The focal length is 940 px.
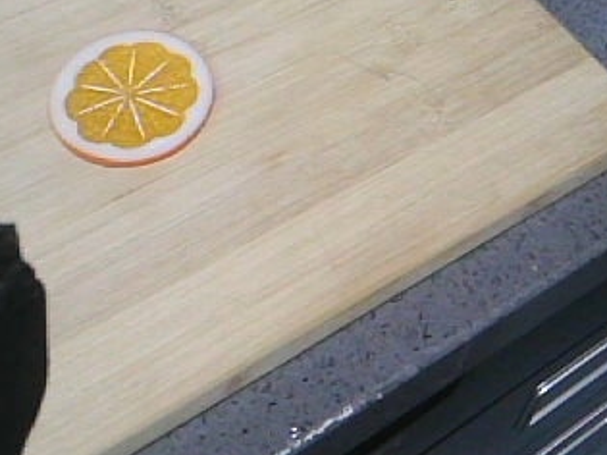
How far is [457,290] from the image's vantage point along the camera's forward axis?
1.040 ft

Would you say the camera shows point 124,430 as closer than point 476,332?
Yes

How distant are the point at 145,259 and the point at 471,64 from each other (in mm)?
138

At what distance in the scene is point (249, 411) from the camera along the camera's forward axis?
0.985ft

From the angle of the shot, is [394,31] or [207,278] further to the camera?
[394,31]

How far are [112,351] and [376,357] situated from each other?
0.266ft

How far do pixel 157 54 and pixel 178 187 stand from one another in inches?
2.22

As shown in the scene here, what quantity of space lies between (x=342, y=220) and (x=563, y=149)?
84 mm

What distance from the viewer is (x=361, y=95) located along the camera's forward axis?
13.51 inches

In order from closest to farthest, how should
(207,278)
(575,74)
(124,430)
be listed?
(124,430) → (207,278) → (575,74)

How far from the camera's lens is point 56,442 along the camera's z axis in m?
0.285

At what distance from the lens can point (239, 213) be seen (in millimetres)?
320

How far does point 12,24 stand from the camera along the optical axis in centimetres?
35.8

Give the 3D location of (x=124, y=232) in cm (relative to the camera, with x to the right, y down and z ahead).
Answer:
(-5.8, 0.1, 31.7)

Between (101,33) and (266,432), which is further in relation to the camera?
(101,33)

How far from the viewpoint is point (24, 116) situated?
338mm

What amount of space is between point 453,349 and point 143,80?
0.144 metres

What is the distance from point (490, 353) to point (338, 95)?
0.347ft

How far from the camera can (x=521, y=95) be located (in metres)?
0.341

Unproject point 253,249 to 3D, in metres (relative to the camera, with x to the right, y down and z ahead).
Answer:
(-0.016, 0.007, 0.314)

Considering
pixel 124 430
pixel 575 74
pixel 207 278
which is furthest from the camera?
pixel 575 74

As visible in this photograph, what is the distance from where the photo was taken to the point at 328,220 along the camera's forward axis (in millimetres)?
319

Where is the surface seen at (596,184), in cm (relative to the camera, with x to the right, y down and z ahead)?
(10.5, -1.5, 33.5)
